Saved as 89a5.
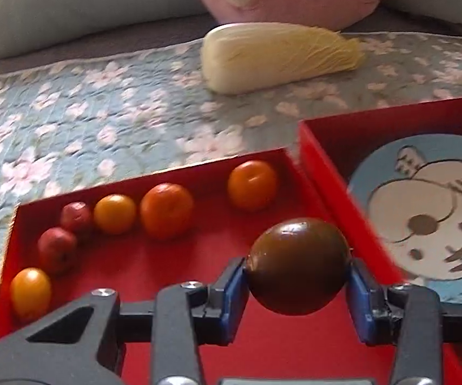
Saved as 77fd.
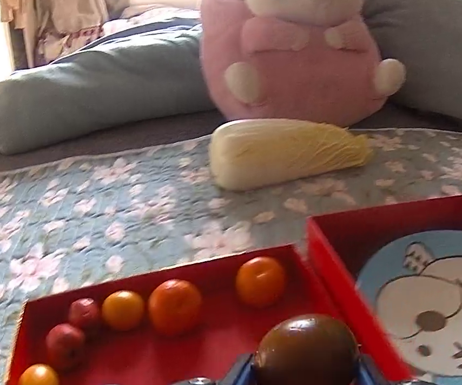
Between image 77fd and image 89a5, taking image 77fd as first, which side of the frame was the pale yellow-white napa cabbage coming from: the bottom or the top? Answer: the bottom
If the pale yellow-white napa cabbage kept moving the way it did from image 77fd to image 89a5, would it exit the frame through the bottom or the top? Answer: the top
